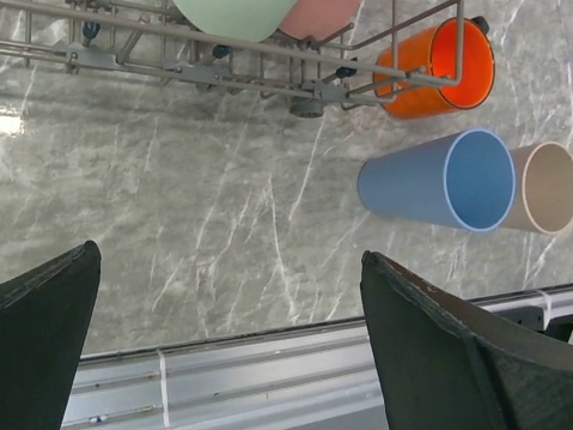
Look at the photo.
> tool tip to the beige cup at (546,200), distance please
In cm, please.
44.5 cm
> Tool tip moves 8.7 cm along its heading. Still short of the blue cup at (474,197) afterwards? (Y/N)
Y
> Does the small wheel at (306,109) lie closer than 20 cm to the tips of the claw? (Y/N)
N
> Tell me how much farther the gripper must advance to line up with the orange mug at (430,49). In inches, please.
11.8 in
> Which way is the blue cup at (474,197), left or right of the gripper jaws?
Right
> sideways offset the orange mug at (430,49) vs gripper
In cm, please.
Right by 16.8 cm
